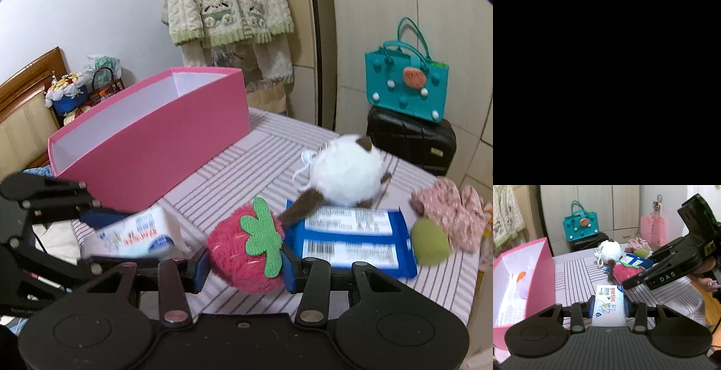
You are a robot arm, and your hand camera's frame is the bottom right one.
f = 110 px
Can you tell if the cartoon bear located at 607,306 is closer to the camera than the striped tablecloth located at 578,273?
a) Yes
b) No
a

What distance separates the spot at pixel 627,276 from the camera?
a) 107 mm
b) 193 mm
b

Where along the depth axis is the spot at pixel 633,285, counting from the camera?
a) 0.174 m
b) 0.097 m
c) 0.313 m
a

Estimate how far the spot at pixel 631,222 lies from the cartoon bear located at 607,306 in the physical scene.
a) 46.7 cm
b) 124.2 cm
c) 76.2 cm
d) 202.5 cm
b

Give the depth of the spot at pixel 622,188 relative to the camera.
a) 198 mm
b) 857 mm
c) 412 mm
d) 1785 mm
b

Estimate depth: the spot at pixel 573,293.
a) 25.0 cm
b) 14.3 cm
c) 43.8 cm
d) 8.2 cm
a

